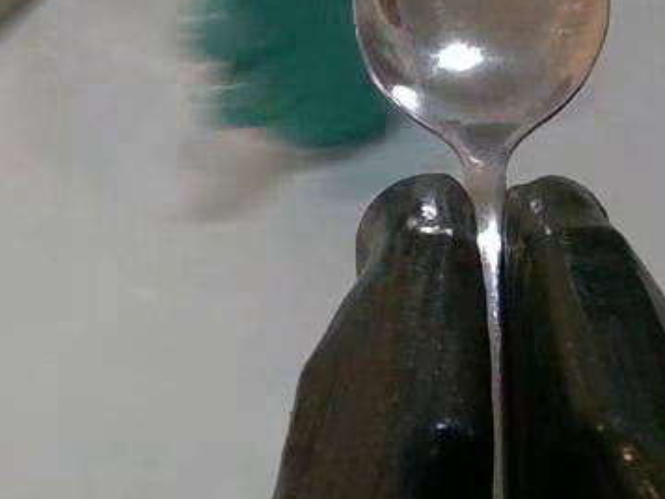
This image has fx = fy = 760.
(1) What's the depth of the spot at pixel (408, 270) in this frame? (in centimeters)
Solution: Approximately 7.4 centimeters.
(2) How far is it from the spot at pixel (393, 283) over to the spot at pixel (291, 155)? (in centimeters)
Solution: Roughly 26.8 centimeters in a straight line.
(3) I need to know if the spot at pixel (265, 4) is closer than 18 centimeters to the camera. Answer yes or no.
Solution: No
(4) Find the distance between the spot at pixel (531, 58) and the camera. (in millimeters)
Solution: It's 110 millimeters away.
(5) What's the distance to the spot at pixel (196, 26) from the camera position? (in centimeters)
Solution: Roughly 27.8 centimeters.
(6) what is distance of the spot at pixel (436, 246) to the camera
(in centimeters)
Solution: It's 7.7 centimeters away.
